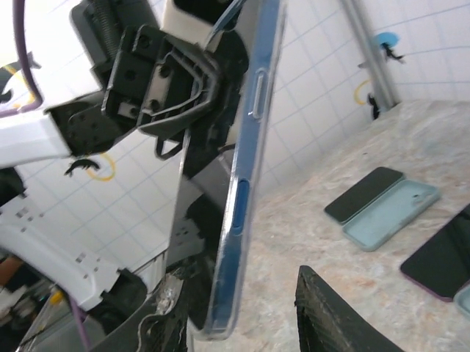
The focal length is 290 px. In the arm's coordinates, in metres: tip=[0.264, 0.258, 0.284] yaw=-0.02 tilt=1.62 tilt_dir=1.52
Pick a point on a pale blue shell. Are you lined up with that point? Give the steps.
Pale blue shell: at (393, 215)
Where the gripper would land if lowered straight down: (243, 281)
Gap right in the image ≈ 0.115 m
Gap up in the image ≈ 0.317 m
Image right, in the arm's axes = (cos(yaw), sin(yaw)) = (cos(-0.02), sin(-0.02)) = (1.000, -0.020)
Image up, in the arm's axes = (-sin(yaw), cos(yaw)) = (0.020, 1.000)
Move = gap right · image right + gap up · image up = 0.115 · (1.000, -0.020) + 0.317 · (0.020, 1.000) = (0.121, 0.315) m
New position = tip + move = (0.264, 0.258) + (0.121, 0.315) = (0.385, 0.573) m
Distance to move = √(0.121² + 0.315²) = 0.337 m
Lined up (within 0.02 m)? 0.337 ≥ 0.02, so no
